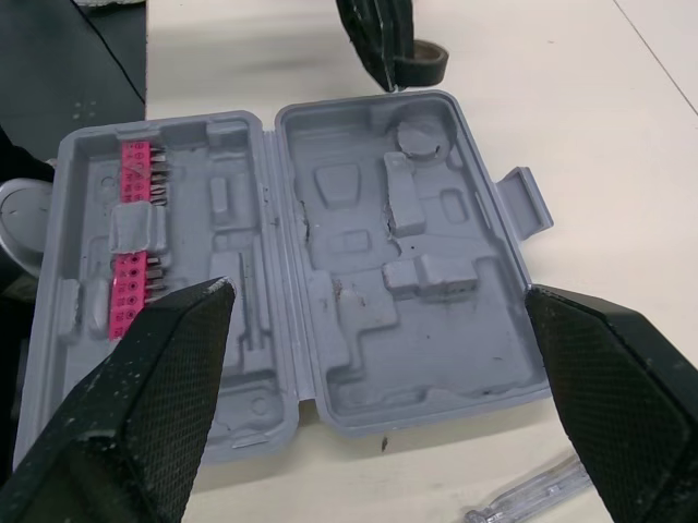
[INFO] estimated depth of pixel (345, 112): 27.3 cm
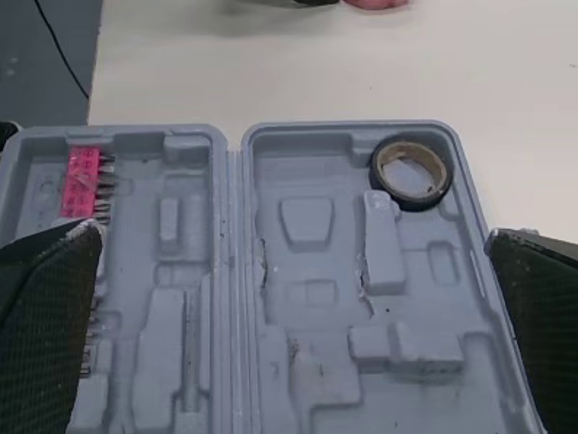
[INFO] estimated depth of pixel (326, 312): 27.5 cm
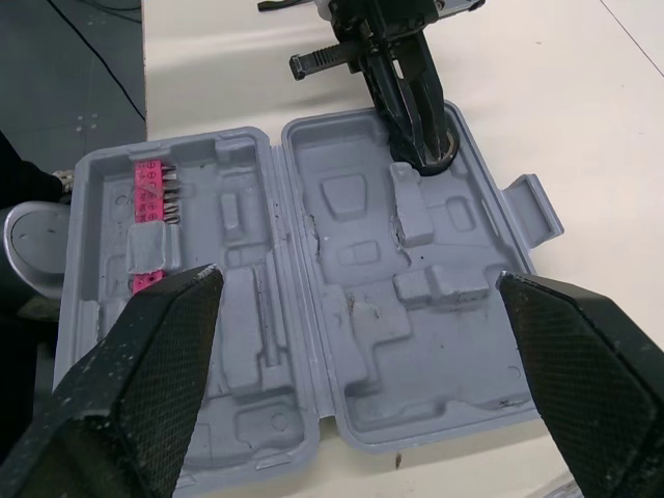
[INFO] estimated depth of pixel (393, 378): 20.7 cm
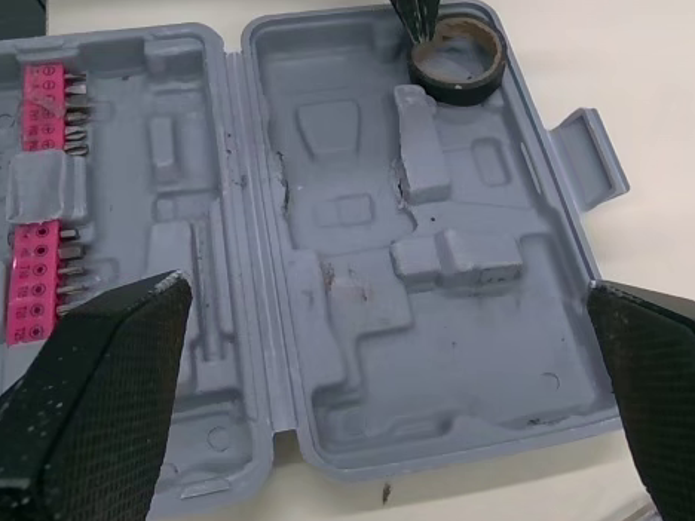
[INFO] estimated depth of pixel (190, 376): 19.9 cm
